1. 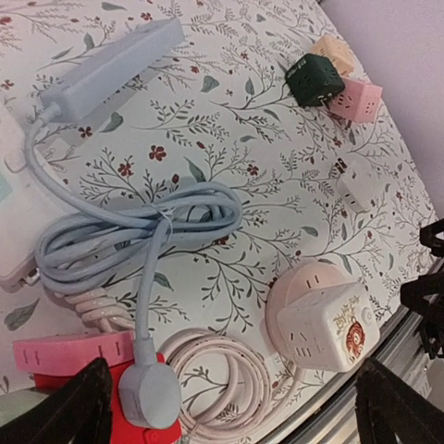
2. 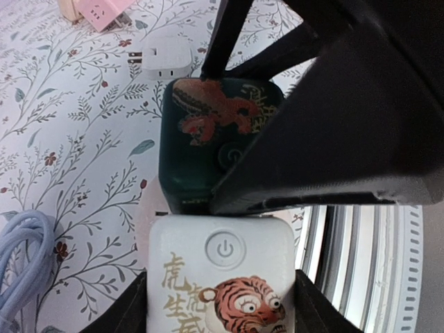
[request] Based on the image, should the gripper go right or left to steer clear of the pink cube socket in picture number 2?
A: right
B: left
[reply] A
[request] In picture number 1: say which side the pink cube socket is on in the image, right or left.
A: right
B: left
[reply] A
